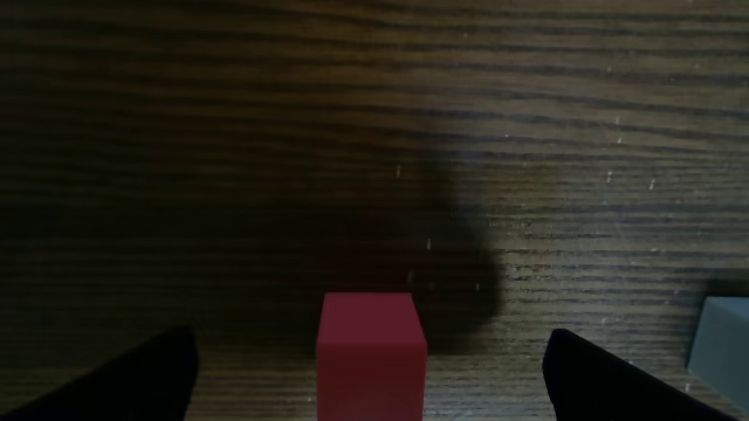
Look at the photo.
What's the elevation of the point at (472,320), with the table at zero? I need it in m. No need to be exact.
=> 0.00 m.
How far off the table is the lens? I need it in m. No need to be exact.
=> 0.11 m.
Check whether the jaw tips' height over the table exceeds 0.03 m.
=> No.
